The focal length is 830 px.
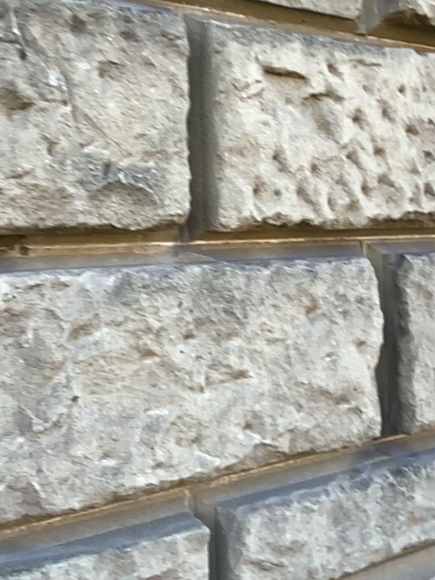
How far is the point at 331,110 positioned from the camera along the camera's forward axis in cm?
186

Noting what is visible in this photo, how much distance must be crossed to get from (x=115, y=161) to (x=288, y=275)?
466 mm

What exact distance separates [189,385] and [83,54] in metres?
0.67

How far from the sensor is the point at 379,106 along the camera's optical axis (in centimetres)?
195

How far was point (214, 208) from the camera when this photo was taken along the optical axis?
1.71 meters

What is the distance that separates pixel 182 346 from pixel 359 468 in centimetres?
59

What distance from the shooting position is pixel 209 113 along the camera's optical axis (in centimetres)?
167

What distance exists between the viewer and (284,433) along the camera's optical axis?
5.96 ft

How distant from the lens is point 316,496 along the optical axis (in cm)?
185

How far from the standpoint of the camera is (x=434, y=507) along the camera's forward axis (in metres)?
2.13

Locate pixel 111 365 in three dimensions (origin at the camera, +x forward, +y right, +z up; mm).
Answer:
(1559, -195, -139)

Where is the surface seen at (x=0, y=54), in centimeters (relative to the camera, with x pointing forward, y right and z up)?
(139, -37, 40)

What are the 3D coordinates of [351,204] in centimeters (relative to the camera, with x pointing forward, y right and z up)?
(192, 31, 20)

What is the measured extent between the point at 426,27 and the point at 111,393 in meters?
1.29

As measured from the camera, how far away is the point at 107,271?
1.54 meters

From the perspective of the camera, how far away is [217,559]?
68.5 inches
